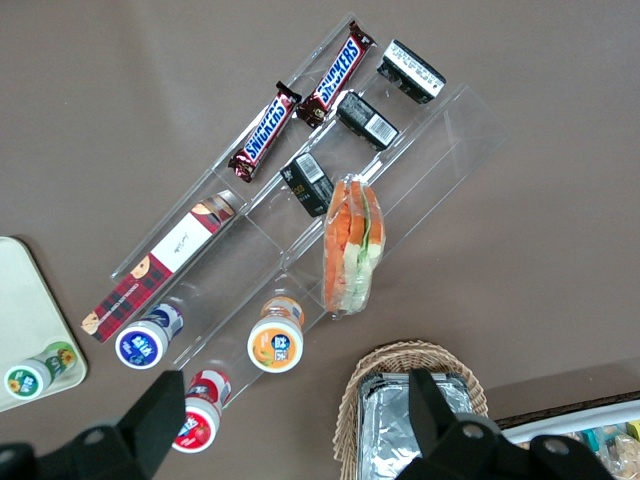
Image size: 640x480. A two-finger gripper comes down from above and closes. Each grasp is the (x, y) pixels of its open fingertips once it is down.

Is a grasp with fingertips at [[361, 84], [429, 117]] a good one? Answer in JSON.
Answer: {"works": false, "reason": "slips"}

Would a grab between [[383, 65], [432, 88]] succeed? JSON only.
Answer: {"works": false, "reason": "too_narrow"}

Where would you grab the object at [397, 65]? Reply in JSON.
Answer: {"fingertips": [[379, 49], [441, 94]]}

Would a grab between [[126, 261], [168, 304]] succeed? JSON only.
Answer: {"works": true}

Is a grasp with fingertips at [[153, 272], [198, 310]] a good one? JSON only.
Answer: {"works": false, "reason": "finger_hits_object"}

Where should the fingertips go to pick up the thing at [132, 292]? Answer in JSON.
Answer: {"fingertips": [[142, 254], [176, 286]]}

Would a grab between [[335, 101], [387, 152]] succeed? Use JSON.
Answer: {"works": true}

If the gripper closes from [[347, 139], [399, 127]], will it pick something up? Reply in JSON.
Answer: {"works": true}

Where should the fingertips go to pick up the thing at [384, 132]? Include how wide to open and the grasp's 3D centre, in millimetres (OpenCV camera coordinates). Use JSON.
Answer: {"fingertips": [[350, 141], [379, 106]], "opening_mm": 53, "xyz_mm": [48, -138, 456]}

